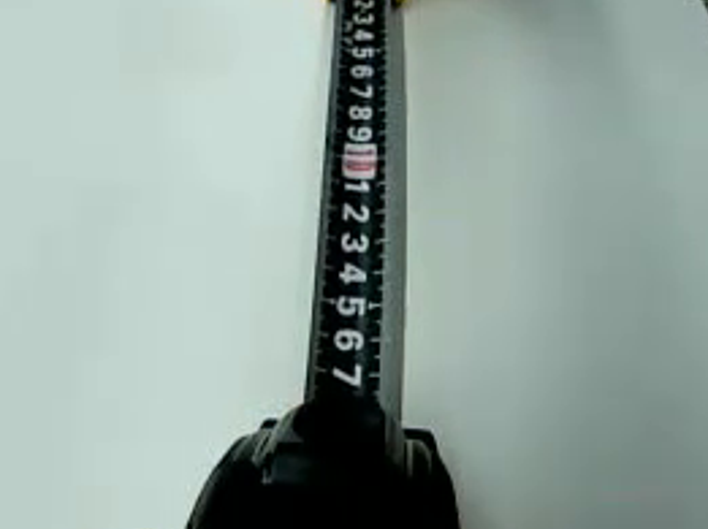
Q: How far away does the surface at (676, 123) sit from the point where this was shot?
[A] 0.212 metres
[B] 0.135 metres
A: A
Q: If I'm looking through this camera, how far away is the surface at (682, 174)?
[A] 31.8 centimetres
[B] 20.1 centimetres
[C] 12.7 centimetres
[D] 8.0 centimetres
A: B
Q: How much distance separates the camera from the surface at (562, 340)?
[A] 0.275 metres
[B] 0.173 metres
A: B
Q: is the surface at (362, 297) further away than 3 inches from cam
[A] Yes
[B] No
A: A
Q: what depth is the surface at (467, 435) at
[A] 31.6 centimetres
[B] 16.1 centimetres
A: B
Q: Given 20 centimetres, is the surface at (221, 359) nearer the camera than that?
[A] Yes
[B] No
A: A
